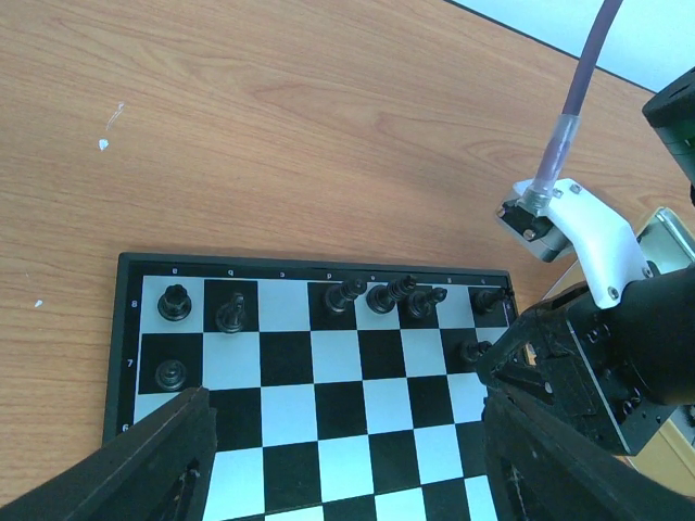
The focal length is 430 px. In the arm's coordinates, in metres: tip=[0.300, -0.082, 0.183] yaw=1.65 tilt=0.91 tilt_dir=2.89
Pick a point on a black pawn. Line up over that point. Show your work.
Black pawn: pixel (175, 303)
Where the gripper would land: (238, 433)
Gap right in the picture: about -0.042 m
Gap up in the picture: about 0.061 m
Picture right, in the arm's axes = (cos(yaw), sin(yaw)) = (cos(1.65), sin(1.65)) = (-0.079, 0.997)
Picture up, in the arm's axes = (-sin(yaw), cos(yaw)) = (-0.997, -0.079)
Move = gap right * picture right + gap up * picture up = -0.042 * (-0.079, 0.997) + 0.061 * (-0.997, -0.079) = (-0.057, -0.047) m
New position = tip + move = (0.300, -0.082) + (-0.057, -0.047) = (0.243, -0.129) m
Distance to move = sqrt((-0.057)^2 + (-0.047)^2) = 0.074 m
Lined up already (within 0.02 m)? 0.074 >= 0.02, so no
